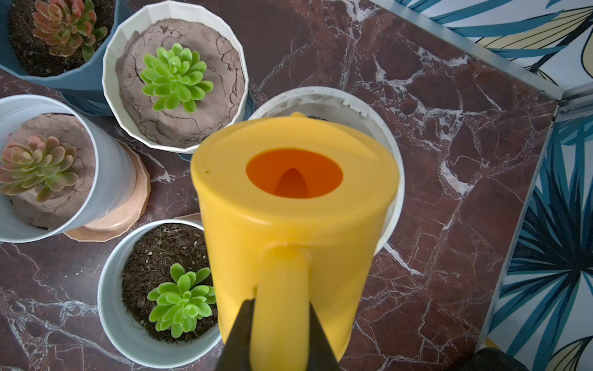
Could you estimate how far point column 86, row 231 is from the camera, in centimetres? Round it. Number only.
31
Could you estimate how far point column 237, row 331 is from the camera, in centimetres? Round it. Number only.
7
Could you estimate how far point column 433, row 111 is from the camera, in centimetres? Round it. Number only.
40
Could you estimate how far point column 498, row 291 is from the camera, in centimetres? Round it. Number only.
46
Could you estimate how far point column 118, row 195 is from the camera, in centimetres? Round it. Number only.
26
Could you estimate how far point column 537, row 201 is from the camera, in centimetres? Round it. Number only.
48
